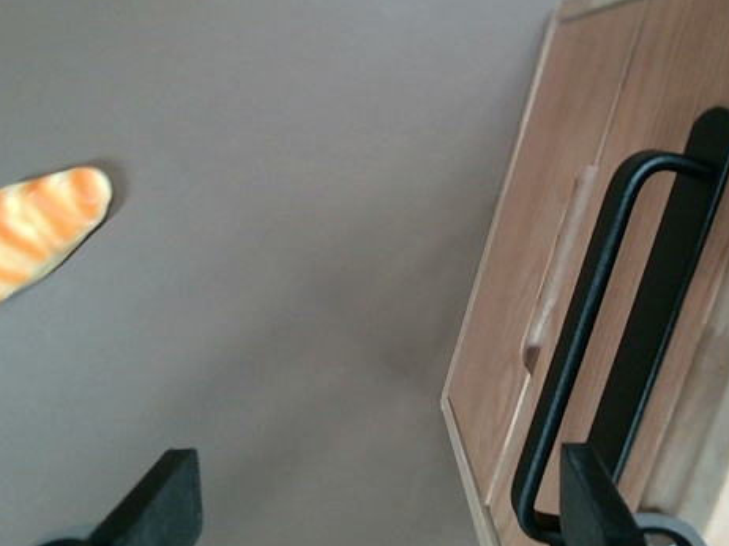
hmm, the drawer at [669, 128]... left of my hand or right?
=> right
Which way to the croissant at [29, 235] from the tool tip, left or right?
=> left
Give the vertical distance between the gripper's pointing direction and the drawer at [669, 128] in the hand-mounted camera view. Measure in centimeters. No need to be exact. Digits only. Use signs: + is up.
=> 8
Project the fingertip-to-croissant at [29, 235] vector onto the approach axis: how long is it? Measure in centimeters. No need to be exact. Digits only.
=> 27
Would the gripper still be short of the drawer at [669, 128] after advancing 7cm in the direction it points?
=> yes
